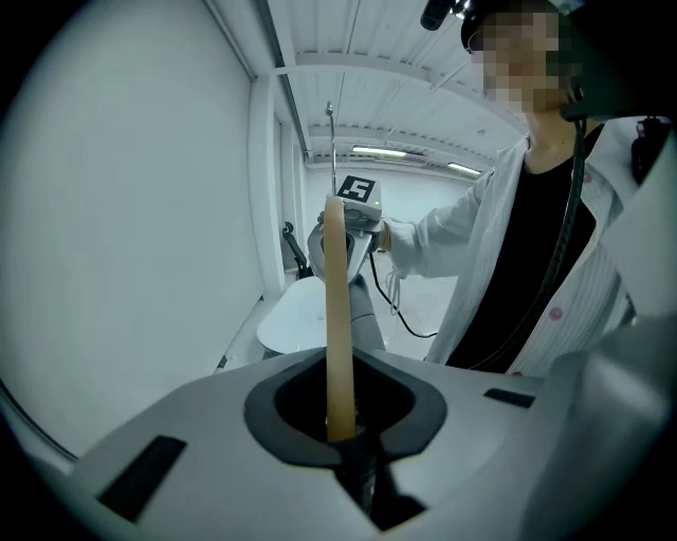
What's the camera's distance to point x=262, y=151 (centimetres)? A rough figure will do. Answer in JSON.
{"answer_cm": 110}
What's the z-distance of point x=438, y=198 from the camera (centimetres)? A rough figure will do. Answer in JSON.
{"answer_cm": 473}
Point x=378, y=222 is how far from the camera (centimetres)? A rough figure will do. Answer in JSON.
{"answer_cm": 27}
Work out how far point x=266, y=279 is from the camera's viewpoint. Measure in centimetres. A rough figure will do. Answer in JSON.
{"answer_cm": 148}
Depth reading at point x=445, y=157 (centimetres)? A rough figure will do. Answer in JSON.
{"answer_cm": 347}
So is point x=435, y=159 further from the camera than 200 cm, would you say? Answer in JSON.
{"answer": true}
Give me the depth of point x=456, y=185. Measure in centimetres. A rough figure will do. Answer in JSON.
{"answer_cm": 465}
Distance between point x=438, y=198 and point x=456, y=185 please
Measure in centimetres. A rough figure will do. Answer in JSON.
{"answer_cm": 105}
